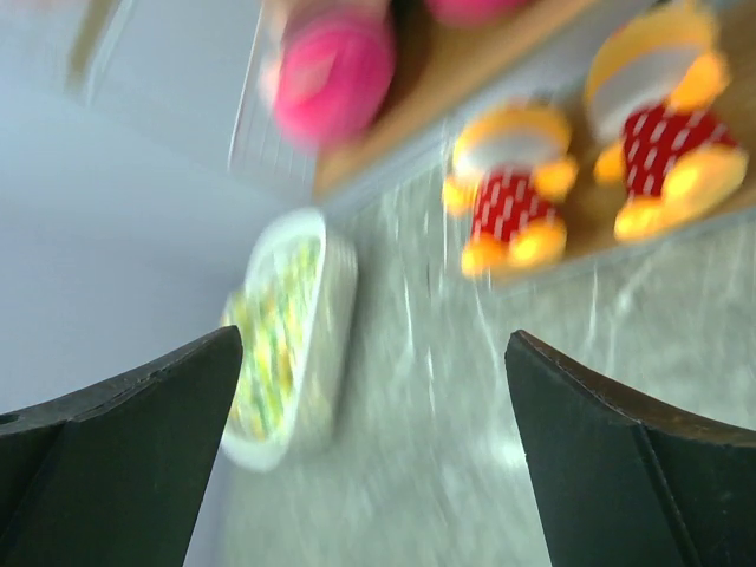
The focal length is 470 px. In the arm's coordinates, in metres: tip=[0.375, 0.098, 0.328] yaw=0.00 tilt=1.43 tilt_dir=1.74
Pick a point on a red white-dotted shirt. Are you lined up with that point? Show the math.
Red white-dotted shirt: pixel (659, 132)
Going straight down, the gripper lands at: (704, 440)
Offset right in the image ~ 0.052 m (measured parallel to the ground, though from here the point appears left of the landing spot)
Offset up in the image ~ 0.207 m
Image right, in the arm's axes = (cos(yaw), sin(yaw)) = (cos(0.00), sin(0.00)) = (1.000, 0.000)
Image up, in the arm's axes = (-sin(yaw), cos(yaw)) = (0.000, 1.000)
Move = offset right * image right + offset up * image up = 0.052 * (1.000, 0.000) + 0.207 * (0.000, 1.000) = (0.052, 0.207) m
Goal = tip + move = (0.375, 0.098) + (0.052, 0.207) = (0.427, 0.305) m
Length of the move = sqrt(0.052**2 + 0.207**2) = 0.213 m
Lined up (within 0.02 m)? 0.213 >= 0.02, so no
